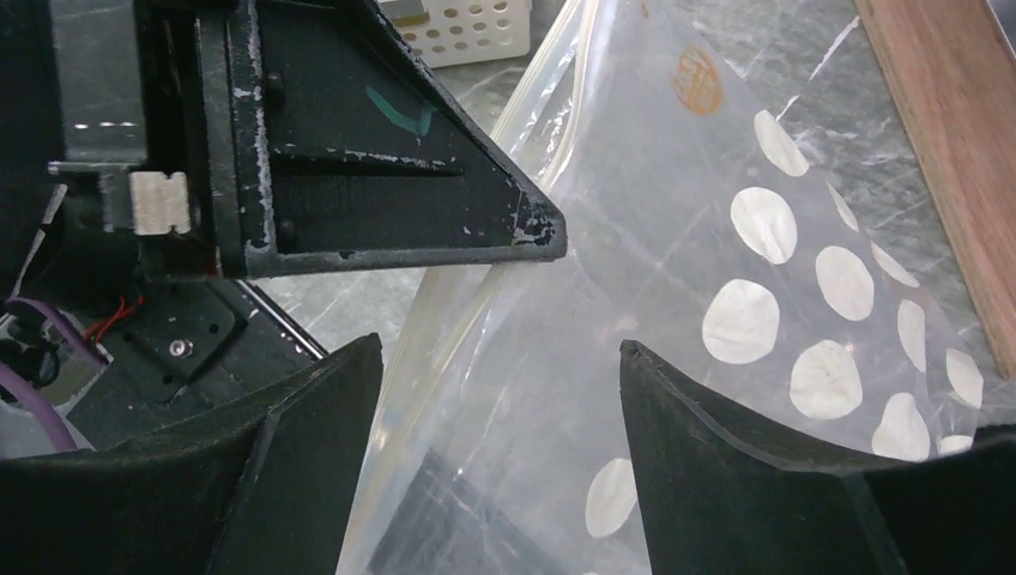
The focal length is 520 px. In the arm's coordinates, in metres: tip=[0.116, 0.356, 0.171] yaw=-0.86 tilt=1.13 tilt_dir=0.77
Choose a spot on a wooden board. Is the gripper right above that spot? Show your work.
Wooden board: at (939, 44)
Going straight down, the gripper lands at: (542, 386)
Error right in the picture: about 0.249 m
Error up in the picture: about 0.204 m
Picture right, in the arm's axes = (cos(yaw), sin(yaw)) = (cos(-0.86), sin(-0.86)) = (0.652, -0.758)
Picture up, in the arm's axes = (-sin(yaw), cos(yaw)) = (0.758, 0.652)
Move = error right * picture right + error up * picture up = 0.249 * (0.652, -0.758) + 0.204 * (0.758, 0.652) = (0.317, -0.056) m
Target = tip + move = (0.116, 0.356) + (0.317, -0.056) = (0.433, 0.300) m
Length of the move = sqrt(0.317^2 + (-0.056)^2) = 0.322 m
Lined up (within 0.02 m)? 0.322 >= 0.02, so no
